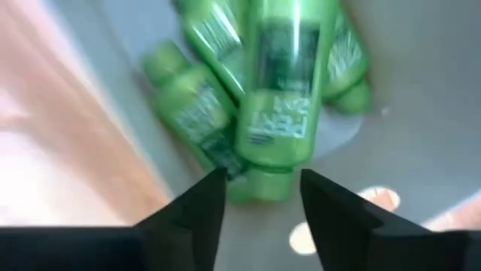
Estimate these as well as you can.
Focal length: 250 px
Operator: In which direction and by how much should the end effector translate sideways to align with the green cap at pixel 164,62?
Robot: Left 1.9 inches.
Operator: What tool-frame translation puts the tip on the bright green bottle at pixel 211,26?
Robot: Left 1.0 inches / up 2.5 inches / forward 1.2 inches.
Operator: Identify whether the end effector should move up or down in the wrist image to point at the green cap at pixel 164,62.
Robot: Up.
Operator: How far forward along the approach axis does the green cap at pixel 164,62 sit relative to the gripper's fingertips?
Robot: About 1.0 inches.
